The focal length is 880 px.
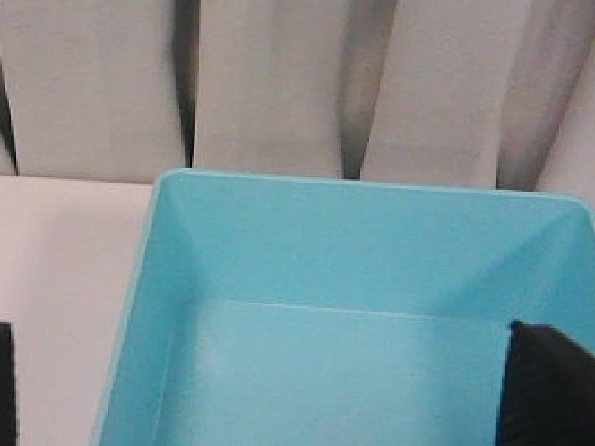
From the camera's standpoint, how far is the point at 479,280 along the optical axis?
1.755 feet

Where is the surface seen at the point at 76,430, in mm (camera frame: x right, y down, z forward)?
(-123, 115, 495)

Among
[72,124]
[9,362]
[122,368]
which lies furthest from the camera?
[72,124]

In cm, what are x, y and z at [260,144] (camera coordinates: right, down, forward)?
(-2.5, -5.4, 59.9)

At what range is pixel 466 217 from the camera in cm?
50.0

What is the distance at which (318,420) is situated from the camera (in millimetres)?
503

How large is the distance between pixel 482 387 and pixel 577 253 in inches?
3.86

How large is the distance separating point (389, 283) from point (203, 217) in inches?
4.80

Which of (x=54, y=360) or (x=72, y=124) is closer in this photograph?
(x=54, y=360)

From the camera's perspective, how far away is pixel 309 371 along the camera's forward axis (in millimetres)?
524

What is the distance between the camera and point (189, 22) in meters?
0.542

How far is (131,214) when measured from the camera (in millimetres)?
615

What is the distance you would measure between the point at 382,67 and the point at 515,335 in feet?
1.479

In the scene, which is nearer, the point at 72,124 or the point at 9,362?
the point at 9,362

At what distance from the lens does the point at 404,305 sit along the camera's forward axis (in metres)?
0.554

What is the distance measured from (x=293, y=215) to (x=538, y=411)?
1.316ft

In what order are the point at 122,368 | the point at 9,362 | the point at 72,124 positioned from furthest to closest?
the point at 72,124 > the point at 122,368 > the point at 9,362

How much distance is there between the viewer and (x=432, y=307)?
55.4cm

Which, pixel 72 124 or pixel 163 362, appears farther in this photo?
pixel 72 124

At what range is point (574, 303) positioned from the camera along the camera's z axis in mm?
486

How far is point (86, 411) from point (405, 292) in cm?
20.1

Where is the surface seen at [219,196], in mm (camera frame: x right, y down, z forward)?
(-44, -15, 497)
